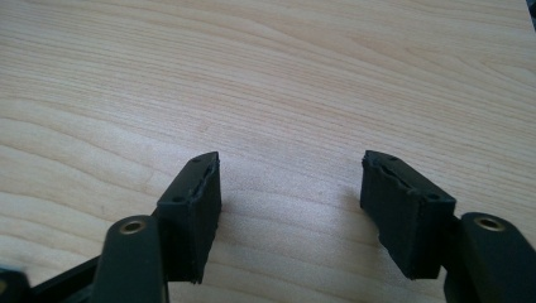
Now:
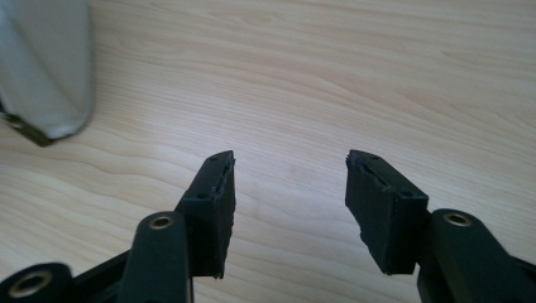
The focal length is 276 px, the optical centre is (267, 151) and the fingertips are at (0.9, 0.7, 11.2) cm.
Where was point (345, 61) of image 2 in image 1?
[282, 2]
